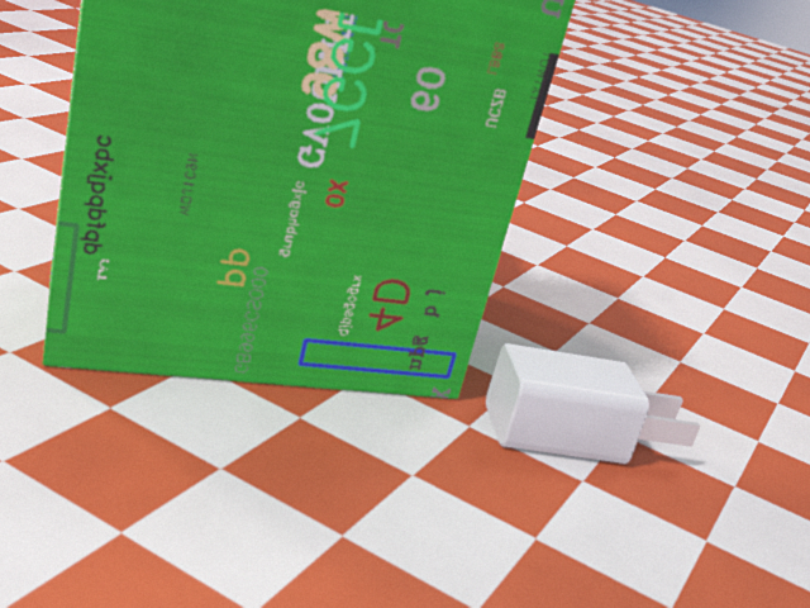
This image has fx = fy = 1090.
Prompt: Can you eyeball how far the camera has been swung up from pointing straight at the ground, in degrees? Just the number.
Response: 66

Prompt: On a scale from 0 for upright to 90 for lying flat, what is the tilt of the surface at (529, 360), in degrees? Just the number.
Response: 90

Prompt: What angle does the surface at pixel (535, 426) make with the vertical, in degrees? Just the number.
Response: 0

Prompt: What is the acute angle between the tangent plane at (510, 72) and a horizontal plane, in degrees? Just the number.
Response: 90

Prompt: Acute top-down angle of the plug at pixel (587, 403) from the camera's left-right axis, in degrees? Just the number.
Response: 7

